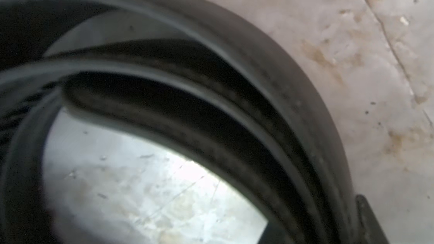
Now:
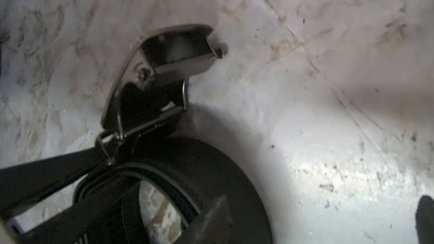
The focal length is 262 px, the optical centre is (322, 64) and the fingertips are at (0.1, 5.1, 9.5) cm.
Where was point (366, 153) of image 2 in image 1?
out of view
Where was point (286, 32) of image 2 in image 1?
[421, 118]
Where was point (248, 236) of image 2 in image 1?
out of view
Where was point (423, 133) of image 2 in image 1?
out of view
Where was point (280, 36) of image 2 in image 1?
[410, 122]
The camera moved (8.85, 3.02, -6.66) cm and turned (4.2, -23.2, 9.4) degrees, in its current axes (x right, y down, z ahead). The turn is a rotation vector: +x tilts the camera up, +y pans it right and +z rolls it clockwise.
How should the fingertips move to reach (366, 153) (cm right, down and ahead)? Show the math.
Same point in image 1: out of view, so can't triangulate
Depth ≈ 12.6 cm
Right of the camera ≈ 2.1 cm
Down from the camera ≈ 4.0 cm
Offset = (right, down, depth) − fingertips = (2.1, 4.0, 12.6) − (0.1, 5.1, 9.5) = (2.0, -1.1, 3.1) cm
Between the fingers? no
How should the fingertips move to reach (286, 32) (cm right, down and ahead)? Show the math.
Same point in image 1: (421, 118)
Lens distortion: small
Corrected for the turn = (421, 118) rotated by (-4.2, 23.2, -9.4) degrees = (591, 125)
Shift in x = 591 − 286 = 305 px
Pixels from centre = 591 − 322 = 269 px
Depth = (focal length × move right − pixels from centre × move ahead) / shift = (262 × 8.85 − 269 × (-6.66)) / 305 = (2318.7 − (-1791.54)) / 305 = 4110.24 / 305 = 13.5 cm
Right of the camera ≈ -1.9 cm
Down from the camera ≈ -1.5 cm
Offset = (right, down, depth) − fingertips = (-1.9, -1.5, 13.5) − (0.1, 5.1, 9.5) = (-2.0, -6.6, 4.0) cm
Between the fingers? no
